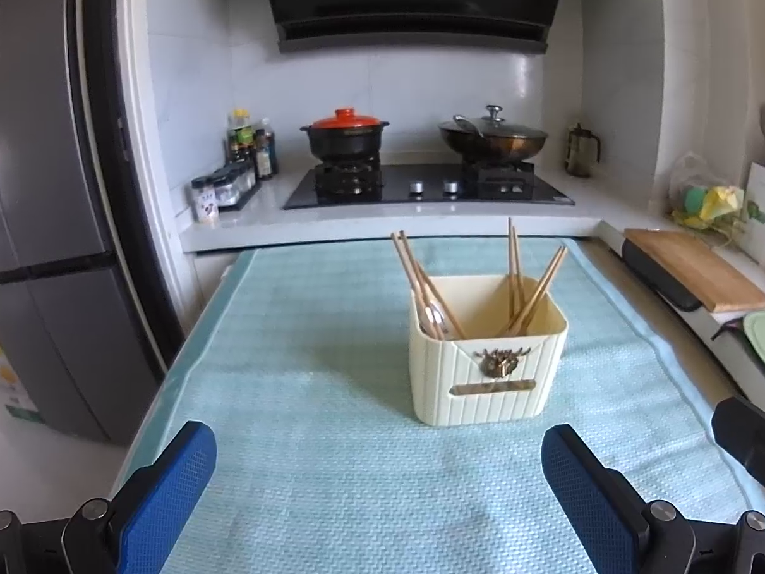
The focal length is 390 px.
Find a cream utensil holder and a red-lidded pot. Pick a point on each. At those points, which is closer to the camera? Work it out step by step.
Cream utensil holder: pixel (479, 380), depth ≈ 38.9 cm
Red-lidded pot: pixel (346, 137), depth ≈ 95.7 cm
Comparison: 38.9 < 95.7
Closer: cream utensil holder
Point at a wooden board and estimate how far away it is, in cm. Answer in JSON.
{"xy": [686, 257], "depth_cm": 60.1}
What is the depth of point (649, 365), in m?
0.48
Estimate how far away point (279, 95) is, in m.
1.17
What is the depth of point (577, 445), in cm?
9.1
